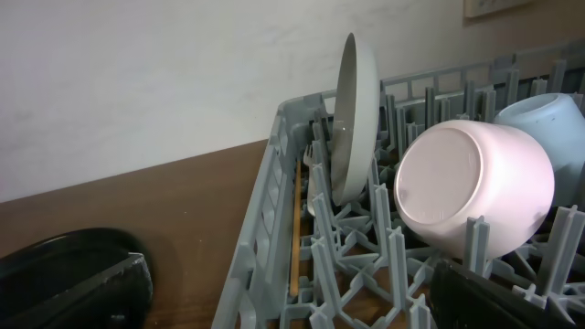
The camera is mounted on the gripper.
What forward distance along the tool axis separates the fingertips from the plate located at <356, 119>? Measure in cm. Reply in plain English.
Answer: Along the gripper's pointing direction, the plate located at <356, 119> lies ahead of the fingertips by 16.2 cm.
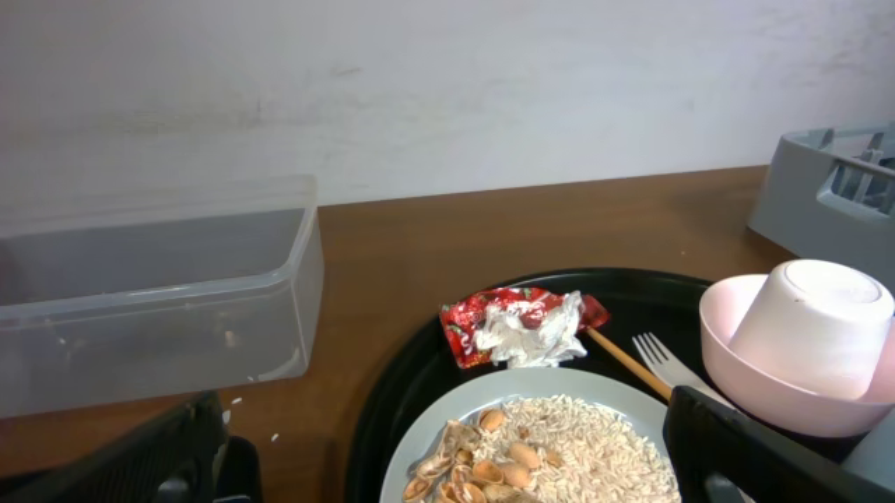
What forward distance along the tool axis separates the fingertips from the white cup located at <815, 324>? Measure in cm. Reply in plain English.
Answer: Along the gripper's pointing direction, the white cup located at <815, 324> lies ahead of the fingertips by 14.2 cm.
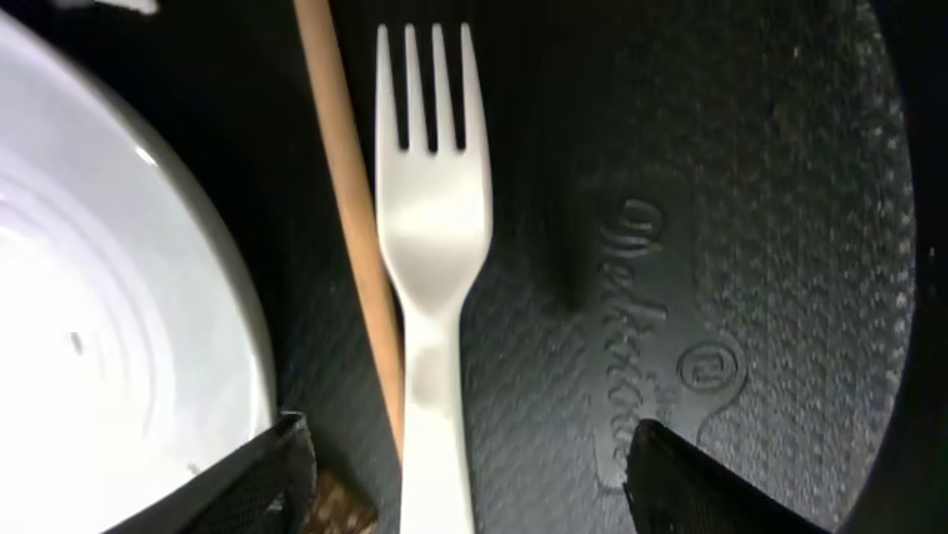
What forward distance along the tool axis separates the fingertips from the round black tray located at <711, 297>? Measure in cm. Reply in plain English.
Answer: Along the gripper's pointing direction, the round black tray located at <711, 297> lies ahead of the fingertips by 2.8 cm.
